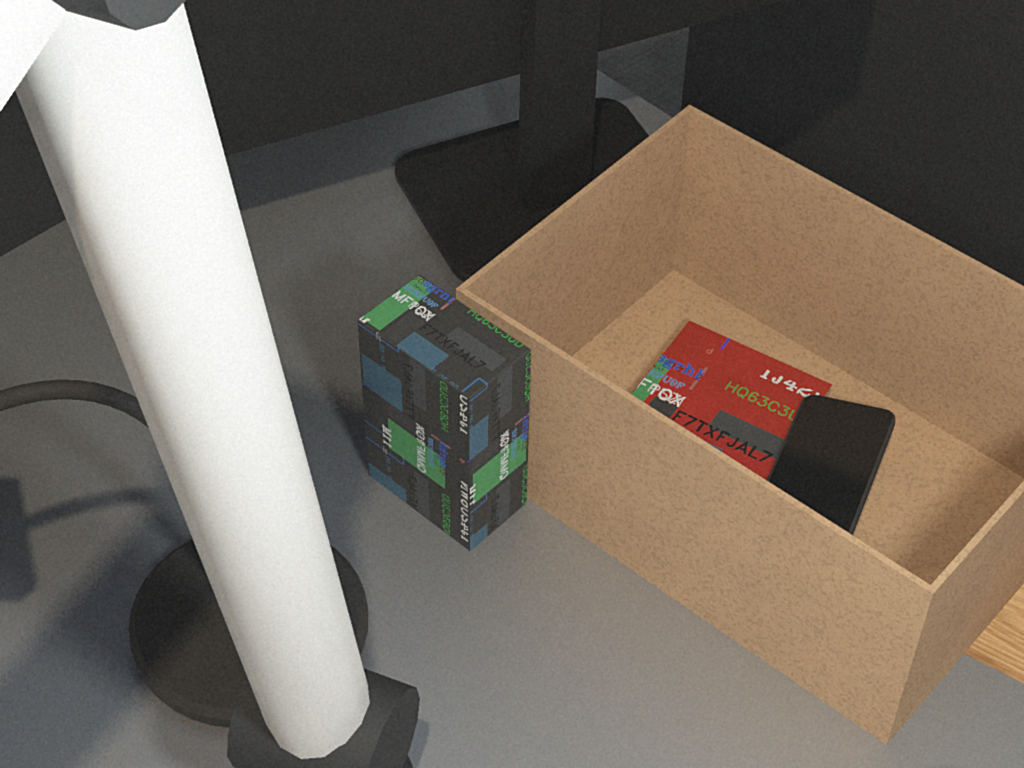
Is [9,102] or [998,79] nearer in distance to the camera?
[9,102]

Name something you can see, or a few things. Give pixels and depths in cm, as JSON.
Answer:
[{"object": "monitor", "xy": [430, 55], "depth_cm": 142.8}, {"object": "phone", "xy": [833, 456], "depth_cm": 135.9}]

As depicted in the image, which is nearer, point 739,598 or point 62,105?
point 62,105

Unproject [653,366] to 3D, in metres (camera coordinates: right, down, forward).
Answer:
(0.108, -0.013, 1.436)

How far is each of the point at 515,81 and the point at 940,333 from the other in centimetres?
50.9

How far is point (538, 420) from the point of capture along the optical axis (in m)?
1.300

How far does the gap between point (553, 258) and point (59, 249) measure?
0.441 meters

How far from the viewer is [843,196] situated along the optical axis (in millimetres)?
1346

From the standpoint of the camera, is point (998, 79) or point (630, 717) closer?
point (630, 717)

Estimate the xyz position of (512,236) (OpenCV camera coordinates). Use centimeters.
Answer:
(0.0, -12.1, 154.2)

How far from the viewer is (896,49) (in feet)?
6.314

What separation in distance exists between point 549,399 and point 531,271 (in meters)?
0.111

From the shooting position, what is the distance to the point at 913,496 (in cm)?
137.4

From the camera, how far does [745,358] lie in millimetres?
1442

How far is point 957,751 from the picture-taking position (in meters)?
1.236

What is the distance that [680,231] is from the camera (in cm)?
149.4

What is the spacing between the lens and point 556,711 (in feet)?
4.108

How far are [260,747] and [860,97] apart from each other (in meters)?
1.166
